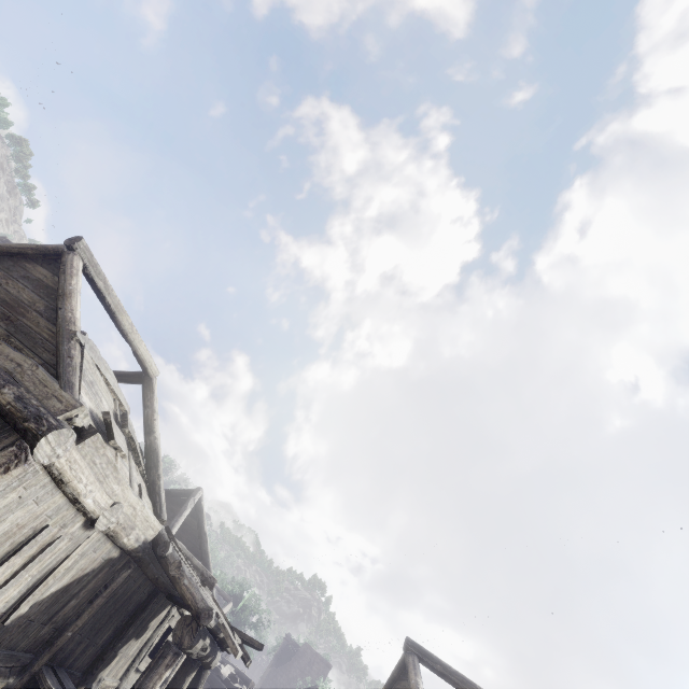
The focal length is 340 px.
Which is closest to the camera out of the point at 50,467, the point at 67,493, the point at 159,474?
the point at 50,467

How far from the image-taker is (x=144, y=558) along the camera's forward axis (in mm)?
8477

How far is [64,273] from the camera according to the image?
25.8 ft

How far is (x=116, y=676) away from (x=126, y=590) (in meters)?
3.84

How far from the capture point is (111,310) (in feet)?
32.5

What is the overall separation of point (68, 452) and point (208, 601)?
200 inches

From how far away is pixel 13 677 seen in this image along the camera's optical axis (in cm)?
648

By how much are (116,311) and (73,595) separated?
685 cm

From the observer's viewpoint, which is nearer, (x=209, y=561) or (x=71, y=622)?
(x=71, y=622)

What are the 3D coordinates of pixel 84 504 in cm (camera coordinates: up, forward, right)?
(-288, 620, -468)

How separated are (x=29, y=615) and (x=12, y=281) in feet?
22.3

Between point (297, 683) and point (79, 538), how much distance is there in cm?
4343

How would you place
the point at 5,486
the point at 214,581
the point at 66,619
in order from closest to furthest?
the point at 5,486 < the point at 66,619 < the point at 214,581

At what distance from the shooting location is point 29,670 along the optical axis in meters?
6.72

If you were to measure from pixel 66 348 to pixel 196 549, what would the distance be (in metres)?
14.0

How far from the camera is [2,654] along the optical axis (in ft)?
19.6

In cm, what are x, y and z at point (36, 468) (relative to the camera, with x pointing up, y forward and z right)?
(-178, 493, -442)

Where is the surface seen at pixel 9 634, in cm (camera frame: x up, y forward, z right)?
(-508, 603, -587)

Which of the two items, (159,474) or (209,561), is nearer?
(159,474)

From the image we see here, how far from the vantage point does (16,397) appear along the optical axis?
5.47 m

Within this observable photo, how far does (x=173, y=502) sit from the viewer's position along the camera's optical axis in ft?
58.8

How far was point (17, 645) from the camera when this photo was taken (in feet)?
20.7

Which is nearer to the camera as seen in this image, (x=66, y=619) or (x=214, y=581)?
(x=66, y=619)
